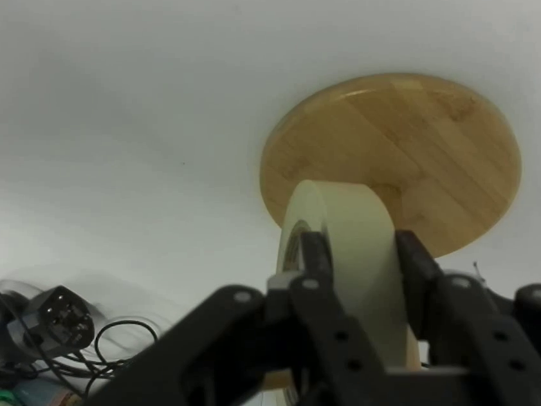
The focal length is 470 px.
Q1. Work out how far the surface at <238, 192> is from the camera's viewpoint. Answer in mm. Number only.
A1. 343

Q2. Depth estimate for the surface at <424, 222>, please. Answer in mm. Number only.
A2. 315

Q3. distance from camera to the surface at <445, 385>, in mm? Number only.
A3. 92

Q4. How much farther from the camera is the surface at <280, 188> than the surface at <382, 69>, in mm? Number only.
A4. 50

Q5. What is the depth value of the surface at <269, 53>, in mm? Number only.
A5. 257

